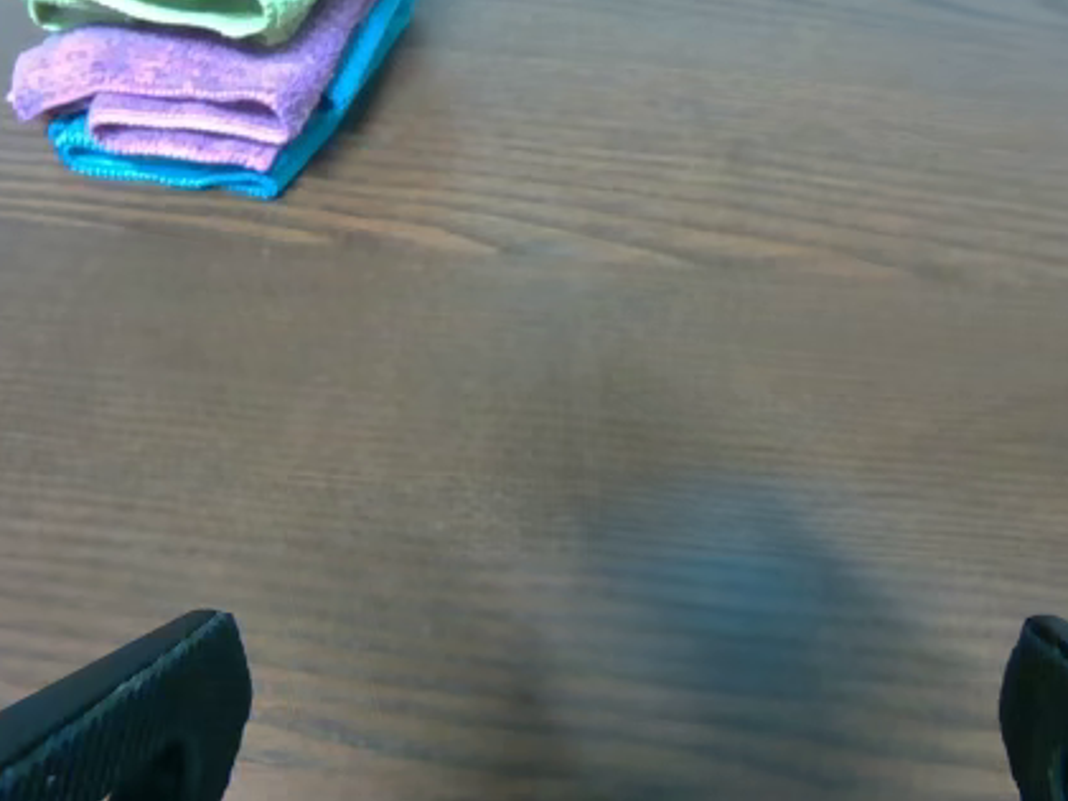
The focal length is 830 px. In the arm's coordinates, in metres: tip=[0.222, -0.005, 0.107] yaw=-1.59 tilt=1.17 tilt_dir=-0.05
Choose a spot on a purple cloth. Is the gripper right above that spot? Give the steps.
Purple cloth: at (202, 97)
Where the gripper would land: below the picture
Error right in the picture: about -0.147 m
Error up in the picture: about 0.232 m
Picture right, in the arm's axes = (cos(yaw), sin(yaw)) = (cos(-1.59), sin(-1.59)) = (-0.019, -1.000)
Picture up, in the arm's axes = (-sin(yaw), cos(yaw)) = (1.000, -0.019)
Move = error right * picture right + error up * picture up = -0.147 * (-0.019, -1.000) + 0.232 * (1.000, -0.019) = (0.235, 0.143) m
Target = tip + move = (0.222, -0.005) + (0.235, 0.143) = (0.457, 0.138) m
Distance to move = sqrt(0.235^2 + 0.143^2) = 0.275 m
Lined up (within 0.02 m)? 0.275 >= 0.02, so no
